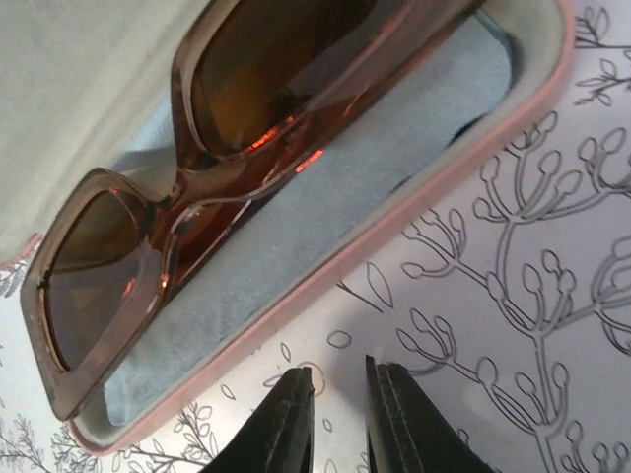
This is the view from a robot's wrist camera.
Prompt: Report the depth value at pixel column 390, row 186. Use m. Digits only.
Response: 0.092

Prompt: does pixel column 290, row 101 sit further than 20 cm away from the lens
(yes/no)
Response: No

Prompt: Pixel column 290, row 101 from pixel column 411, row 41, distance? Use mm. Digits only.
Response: 26

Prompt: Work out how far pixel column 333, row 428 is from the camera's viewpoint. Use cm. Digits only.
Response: 10.3

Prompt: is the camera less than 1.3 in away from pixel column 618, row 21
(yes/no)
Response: No

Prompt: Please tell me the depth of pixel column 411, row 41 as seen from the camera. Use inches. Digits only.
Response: 3.1

